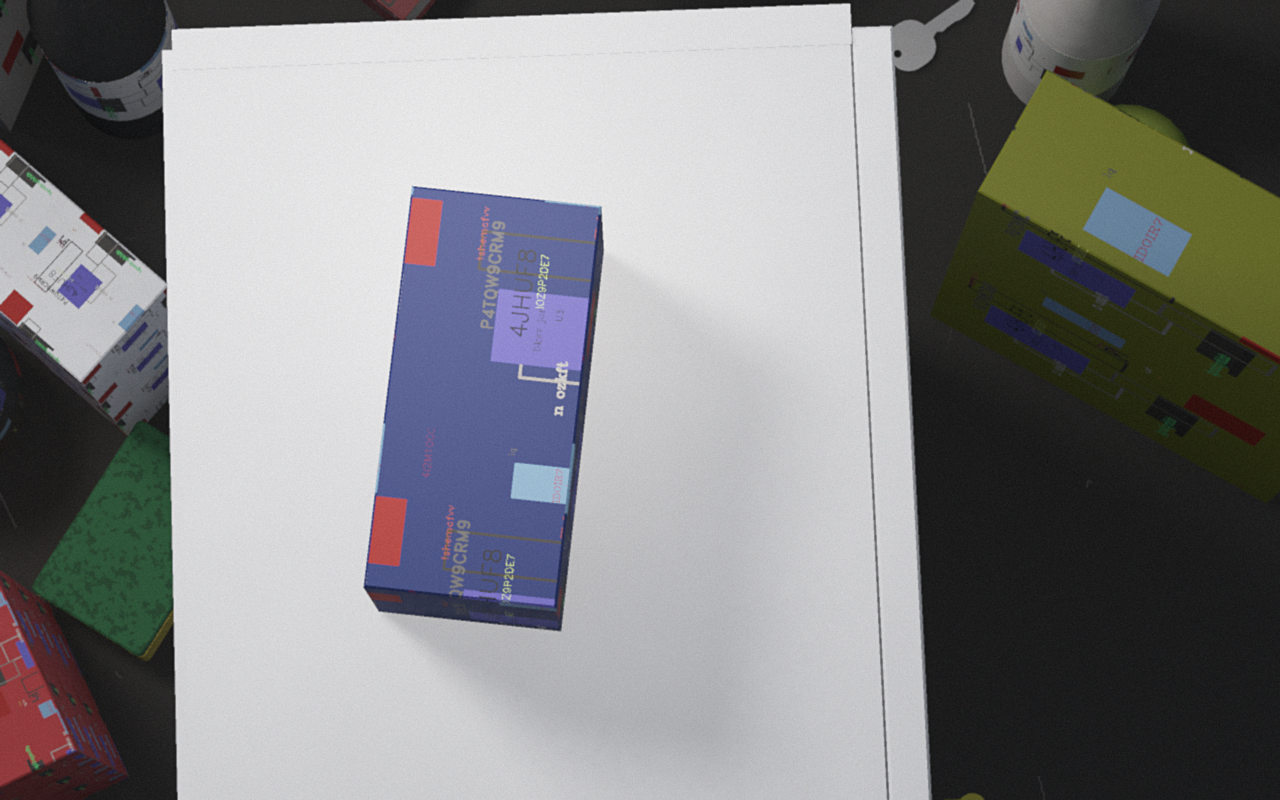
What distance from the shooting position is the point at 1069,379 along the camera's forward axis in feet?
6.111

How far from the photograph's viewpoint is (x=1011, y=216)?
5.341 feet

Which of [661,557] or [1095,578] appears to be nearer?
[661,557]

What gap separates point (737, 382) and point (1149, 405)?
0.509m

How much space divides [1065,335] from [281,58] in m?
0.523

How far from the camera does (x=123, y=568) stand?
72.87 inches

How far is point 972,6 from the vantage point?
6.299 ft

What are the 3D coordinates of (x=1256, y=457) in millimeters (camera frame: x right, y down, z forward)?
(279, 26, 1802)

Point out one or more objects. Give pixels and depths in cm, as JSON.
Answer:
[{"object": "sponge", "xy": [121, 550], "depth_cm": 185.2}]

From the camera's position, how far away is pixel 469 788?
1.332 m

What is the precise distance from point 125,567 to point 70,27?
0.860 feet

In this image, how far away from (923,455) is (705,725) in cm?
57.1

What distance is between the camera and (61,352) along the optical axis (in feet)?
5.654

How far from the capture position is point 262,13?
1.923 metres

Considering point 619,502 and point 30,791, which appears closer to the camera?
point 619,502

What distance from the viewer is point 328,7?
6.311 feet

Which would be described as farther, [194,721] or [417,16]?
[417,16]

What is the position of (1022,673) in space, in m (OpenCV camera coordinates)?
(0.180, 0.128, 1.872)
